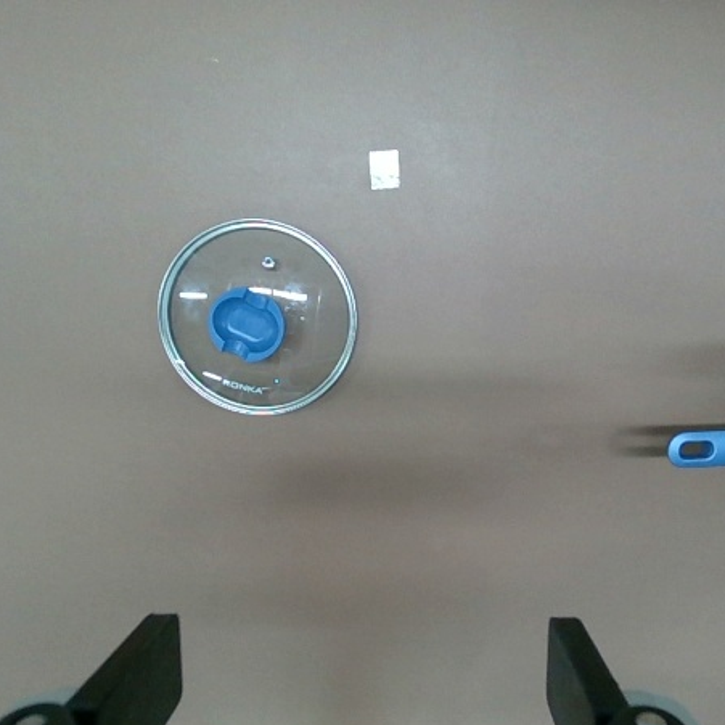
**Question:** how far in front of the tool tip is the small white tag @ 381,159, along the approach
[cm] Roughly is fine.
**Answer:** 38 cm

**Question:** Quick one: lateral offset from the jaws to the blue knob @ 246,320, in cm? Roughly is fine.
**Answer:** 12 cm left

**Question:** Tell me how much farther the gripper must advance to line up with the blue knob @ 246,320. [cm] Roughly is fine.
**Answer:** 35 cm

